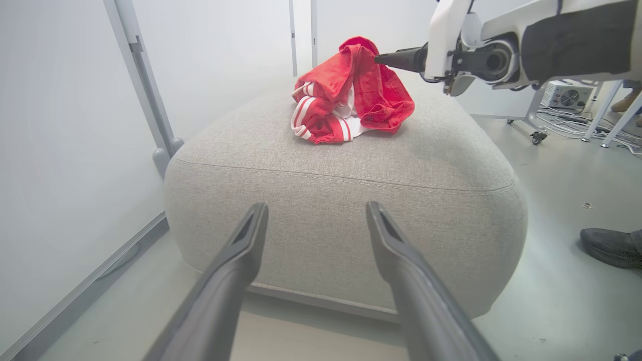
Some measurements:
Of point (282, 286) and point (364, 27), nearest the camera position is point (282, 286).
Checking point (155, 195) against point (70, 289), the one with less depth is point (70, 289).
Looking at point (287, 293) and point (264, 44), what sits nearer the lens is point (287, 293).
The image puts point (262, 43) at a depth of 112.4 cm.
Measured point to point, point (364, 27) and point (155, 195) are 120.7 cm apart.
